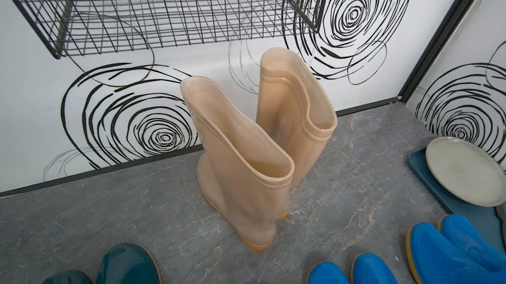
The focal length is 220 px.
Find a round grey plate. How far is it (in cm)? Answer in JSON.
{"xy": [466, 171], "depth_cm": 56.9}
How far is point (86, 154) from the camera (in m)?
0.469
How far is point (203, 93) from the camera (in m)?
0.239
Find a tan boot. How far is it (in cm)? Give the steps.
Location: (284, 103)
Edge pixels: (262, 56), (318, 156)
Span in pixels = √((318 - 262)² + (156 - 56)²) = 115 px
True span ≈ 14.3 cm
Depth = focal length × true span / span in pixels = 220 × 14.3 / 115 = 27.4 cm
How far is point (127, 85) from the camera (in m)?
0.408
